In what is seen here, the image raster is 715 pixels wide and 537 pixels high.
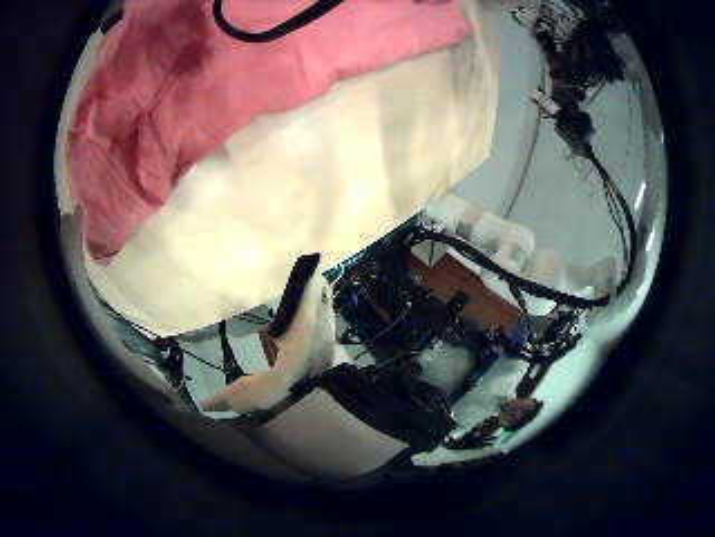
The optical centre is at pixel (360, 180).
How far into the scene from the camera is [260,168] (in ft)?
0.546

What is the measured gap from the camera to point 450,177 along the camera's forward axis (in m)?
0.427

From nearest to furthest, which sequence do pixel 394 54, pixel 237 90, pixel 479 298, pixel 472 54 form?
pixel 237 90 → pixel 394 54 → pixel 472 54 → pixel 479 298

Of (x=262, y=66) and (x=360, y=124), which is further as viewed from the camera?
(x=360, y=124)

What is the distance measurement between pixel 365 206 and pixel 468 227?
28.6 cm

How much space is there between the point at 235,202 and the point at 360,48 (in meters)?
0.223

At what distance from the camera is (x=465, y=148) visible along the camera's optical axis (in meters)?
0.424

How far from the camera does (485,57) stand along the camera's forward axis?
335mm

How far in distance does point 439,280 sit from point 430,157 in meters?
1.551

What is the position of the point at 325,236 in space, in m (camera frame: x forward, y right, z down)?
(0.256, -0.055, 0.086)

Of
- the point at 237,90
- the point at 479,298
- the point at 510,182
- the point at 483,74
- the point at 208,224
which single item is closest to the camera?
the point at 237,90

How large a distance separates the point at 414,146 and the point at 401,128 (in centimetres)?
5.2

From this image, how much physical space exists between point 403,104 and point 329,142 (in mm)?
132

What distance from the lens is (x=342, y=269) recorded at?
39.4 centimetres

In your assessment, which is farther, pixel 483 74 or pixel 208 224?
pixel 483 74

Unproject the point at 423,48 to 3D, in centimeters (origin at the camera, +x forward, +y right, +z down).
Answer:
(21.1, 9.9, -20.9)

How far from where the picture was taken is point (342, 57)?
15.1 centimetres

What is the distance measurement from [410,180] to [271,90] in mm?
276

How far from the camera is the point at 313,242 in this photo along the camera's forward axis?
249 mm

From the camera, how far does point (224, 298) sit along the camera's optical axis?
0.186m

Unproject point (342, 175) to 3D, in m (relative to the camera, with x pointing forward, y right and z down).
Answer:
(0.232, -0.024, -0.008)

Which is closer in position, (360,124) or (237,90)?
(237,90)

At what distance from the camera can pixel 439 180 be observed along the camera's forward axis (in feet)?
1.292
